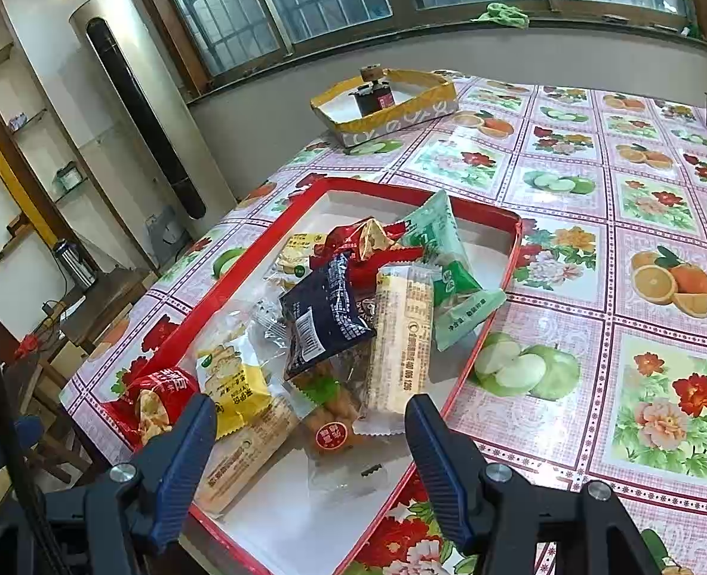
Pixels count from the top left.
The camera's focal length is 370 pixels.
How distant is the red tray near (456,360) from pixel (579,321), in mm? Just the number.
102
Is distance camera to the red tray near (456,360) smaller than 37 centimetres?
yes
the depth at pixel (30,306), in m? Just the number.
1.402
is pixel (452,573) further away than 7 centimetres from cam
yes
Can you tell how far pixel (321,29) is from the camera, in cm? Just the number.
148.1
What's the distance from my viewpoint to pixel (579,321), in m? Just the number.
0.228
